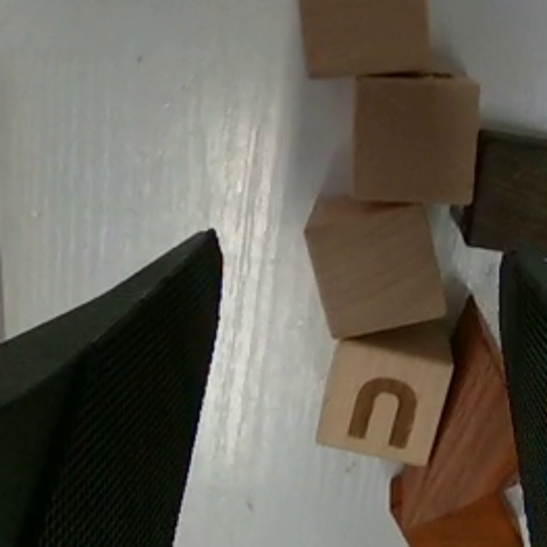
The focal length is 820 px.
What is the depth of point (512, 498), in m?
0.23
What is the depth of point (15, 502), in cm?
7.0
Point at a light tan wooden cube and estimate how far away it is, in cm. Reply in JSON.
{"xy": [371, 250], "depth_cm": 19.8}
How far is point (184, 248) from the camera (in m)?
0.13
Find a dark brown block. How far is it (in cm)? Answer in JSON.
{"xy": [531, 179], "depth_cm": 21.0}
